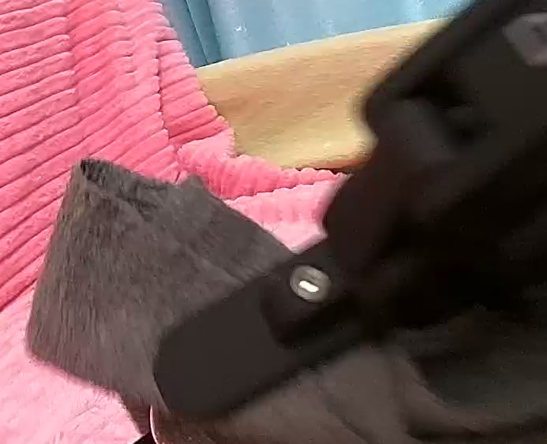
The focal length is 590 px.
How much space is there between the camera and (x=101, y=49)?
495 millimetres

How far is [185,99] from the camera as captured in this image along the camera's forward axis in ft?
1.740

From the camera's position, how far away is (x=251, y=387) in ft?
0.315

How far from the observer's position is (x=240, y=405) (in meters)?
0.098

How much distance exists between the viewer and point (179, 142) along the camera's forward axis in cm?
53.6
